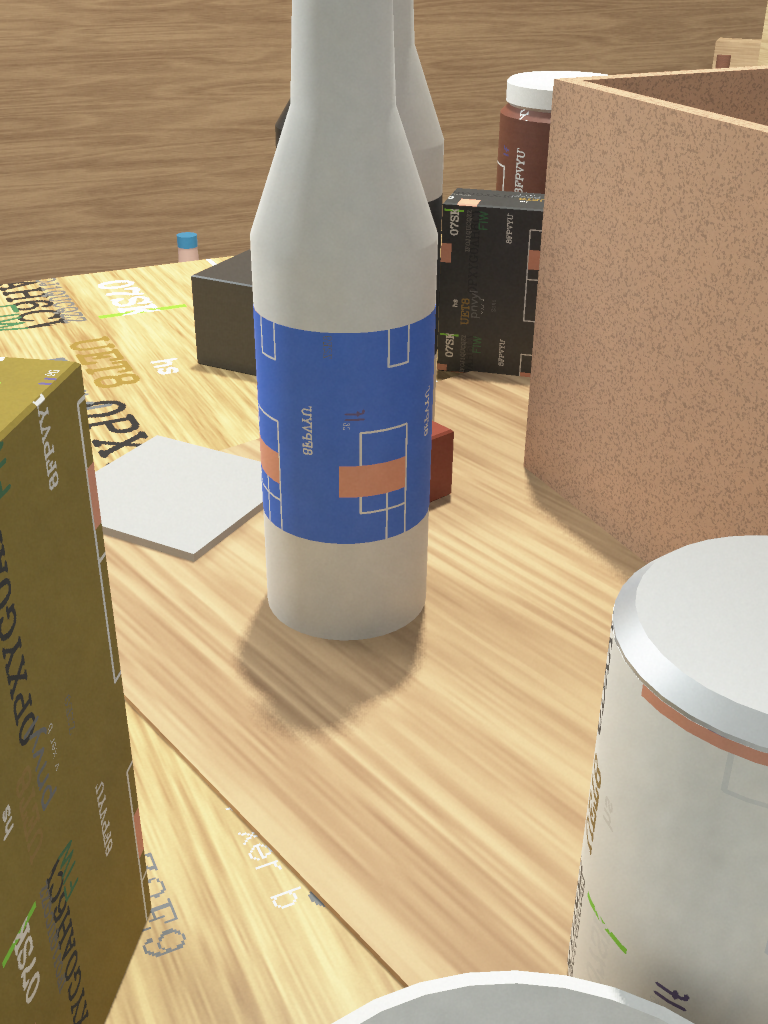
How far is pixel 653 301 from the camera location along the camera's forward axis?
0.410m

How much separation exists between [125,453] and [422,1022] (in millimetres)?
361

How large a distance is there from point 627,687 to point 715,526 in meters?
0.204

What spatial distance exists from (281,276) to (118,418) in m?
0.252

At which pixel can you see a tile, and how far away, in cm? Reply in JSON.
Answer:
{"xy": [178, 496], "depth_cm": 48.4}

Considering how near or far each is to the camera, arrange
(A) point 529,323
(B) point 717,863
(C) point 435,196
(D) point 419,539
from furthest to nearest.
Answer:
(A) point 529,323, (C) point 435,196, (D) point 419,539, (B) point 717,863

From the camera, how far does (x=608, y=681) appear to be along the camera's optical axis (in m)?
0.227

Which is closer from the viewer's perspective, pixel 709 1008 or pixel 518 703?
pixel 709 1008

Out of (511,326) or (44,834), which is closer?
(44,834)

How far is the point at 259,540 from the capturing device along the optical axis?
45.9 centimetres

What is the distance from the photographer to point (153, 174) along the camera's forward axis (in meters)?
2.792

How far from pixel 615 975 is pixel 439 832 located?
3.34 inches

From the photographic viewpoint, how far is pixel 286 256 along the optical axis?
0.336m

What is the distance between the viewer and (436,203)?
49.5 cm

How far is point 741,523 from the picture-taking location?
0.390 meters

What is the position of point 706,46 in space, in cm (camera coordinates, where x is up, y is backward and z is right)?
(135.2, -325.0, 93.7)

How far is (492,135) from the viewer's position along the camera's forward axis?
3.109 meters

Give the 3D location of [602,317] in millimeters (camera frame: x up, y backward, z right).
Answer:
(77, -441, 86)
